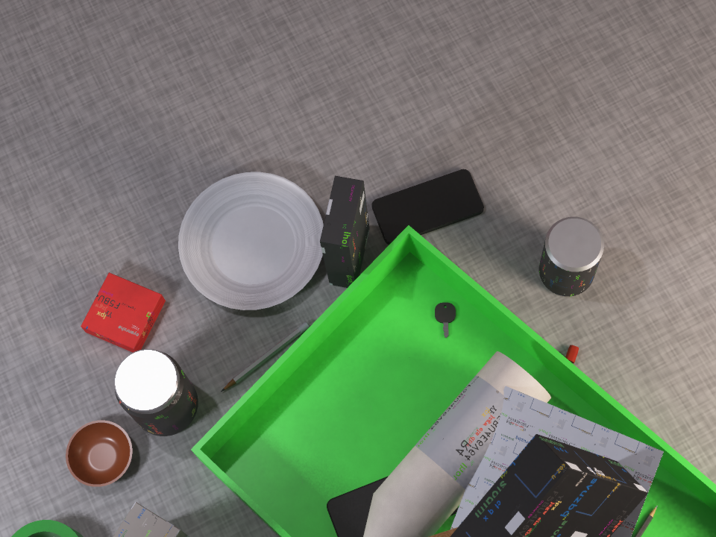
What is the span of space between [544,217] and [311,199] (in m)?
0.317

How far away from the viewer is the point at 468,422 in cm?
160.0

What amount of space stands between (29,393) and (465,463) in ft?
1.939

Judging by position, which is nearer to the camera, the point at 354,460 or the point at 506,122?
the point at 354,460

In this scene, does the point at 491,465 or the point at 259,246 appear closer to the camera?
the point at 491,465

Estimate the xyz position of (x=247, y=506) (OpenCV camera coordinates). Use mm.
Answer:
(-141, 304, 1695)

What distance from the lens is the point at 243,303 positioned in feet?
5.784

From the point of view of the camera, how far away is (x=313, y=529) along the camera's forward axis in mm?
1678

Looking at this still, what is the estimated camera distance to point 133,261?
181.3cm

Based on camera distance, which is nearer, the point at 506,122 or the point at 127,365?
the point at 127,365

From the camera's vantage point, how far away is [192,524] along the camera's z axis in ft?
5.550

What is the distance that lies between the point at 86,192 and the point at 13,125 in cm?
15.2

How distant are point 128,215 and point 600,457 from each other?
743mm

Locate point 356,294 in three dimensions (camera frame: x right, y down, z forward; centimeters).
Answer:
(-0.2, 3.3, 172.6)

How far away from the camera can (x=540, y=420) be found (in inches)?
61.91

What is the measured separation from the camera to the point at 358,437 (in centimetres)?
171.4

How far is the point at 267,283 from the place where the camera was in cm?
178.6
